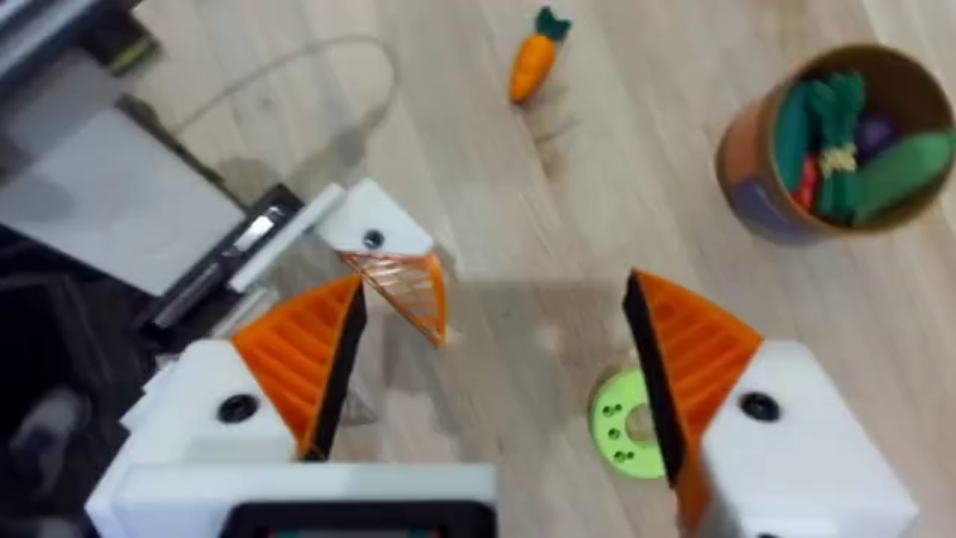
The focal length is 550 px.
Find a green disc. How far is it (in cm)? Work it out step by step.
Pixel: (625, 443)
Edges: (610, 378), (634, 477)
Apparent size = sqrt((634 - 610)^2 + (477 - 378)^2) = 102 px
Real size: about 8.3 cm
Distance from the camera = focal length * real size / apparent size = 550 * 8.3 / 102 = 44.8 cm
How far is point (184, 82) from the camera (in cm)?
45.8
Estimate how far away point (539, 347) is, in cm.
46.8
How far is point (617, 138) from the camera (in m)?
0.473
